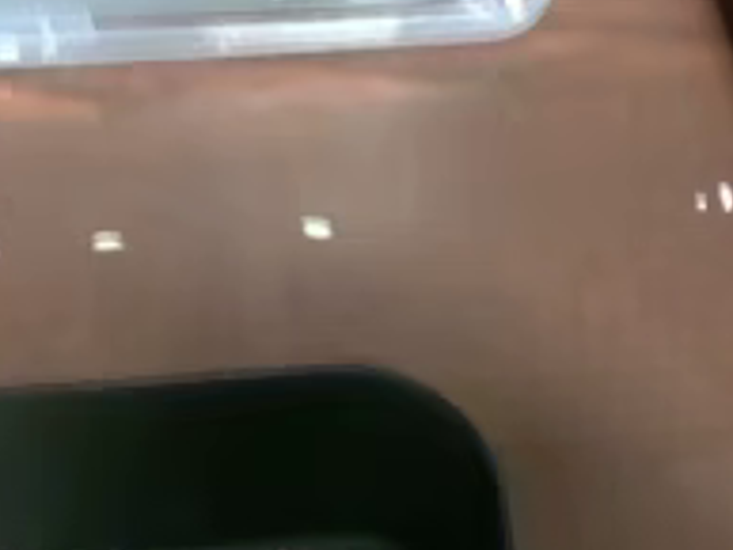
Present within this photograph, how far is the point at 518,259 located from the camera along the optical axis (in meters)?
0.255

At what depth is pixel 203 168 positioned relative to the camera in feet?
0.903

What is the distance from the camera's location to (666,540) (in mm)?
215

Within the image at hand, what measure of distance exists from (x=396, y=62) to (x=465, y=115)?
24 mm

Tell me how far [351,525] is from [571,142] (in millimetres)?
105

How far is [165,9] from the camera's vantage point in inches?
11.69

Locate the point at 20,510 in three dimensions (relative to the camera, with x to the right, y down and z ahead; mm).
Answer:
(-55, 38, 209)

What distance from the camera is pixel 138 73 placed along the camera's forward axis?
0.295 m

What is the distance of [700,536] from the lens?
8.46 inches

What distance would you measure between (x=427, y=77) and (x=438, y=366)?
8.1cm

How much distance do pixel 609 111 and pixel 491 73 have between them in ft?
0.098

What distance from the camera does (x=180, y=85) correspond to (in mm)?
291

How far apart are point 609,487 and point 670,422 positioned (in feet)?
0.059

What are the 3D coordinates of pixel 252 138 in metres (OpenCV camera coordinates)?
(-0.025, -0.031, 0.280)

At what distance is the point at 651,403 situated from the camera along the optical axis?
23.2 centimetres

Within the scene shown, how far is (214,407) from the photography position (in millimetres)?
195

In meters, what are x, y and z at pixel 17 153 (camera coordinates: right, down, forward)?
(-0.076, -0.027, 0.281)

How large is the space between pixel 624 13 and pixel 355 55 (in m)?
0.068
